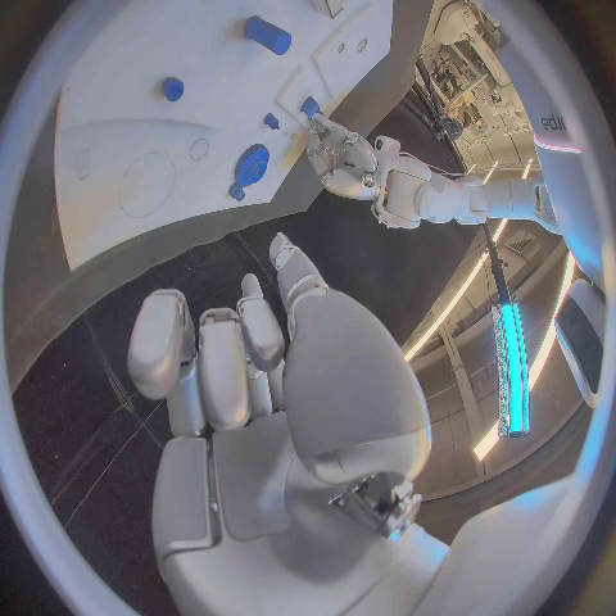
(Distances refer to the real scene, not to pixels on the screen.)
| the point at (204, 167) ↔ the point at (411, 267) distance | 1323 millimeters. |
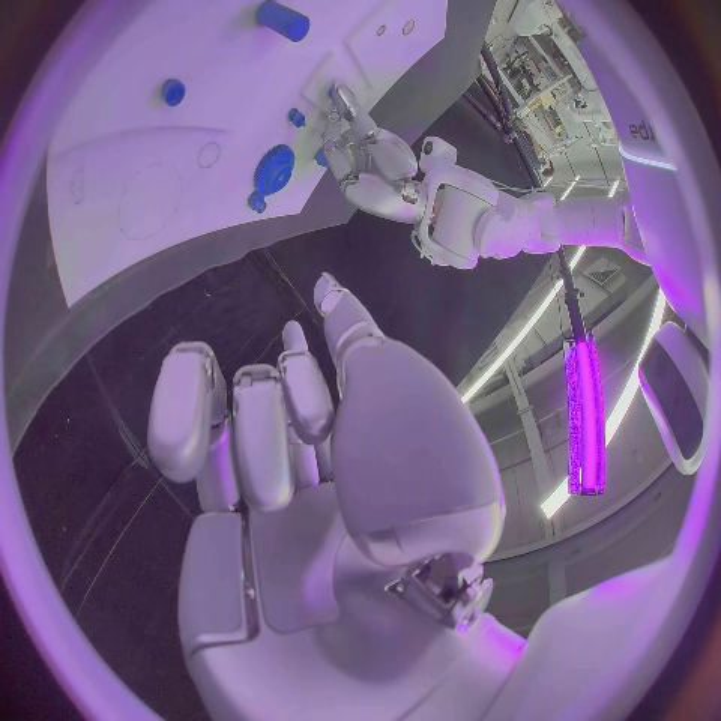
| the point at (293, 155) ↔ the point at (409, 287) distance | 998 millimeters. |
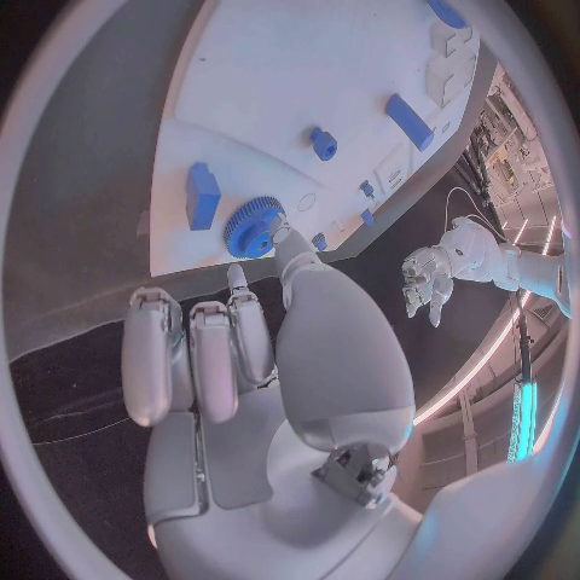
| the point at (380, 216) ↔ the point at (195, 196) distance | 473 millimeters. |
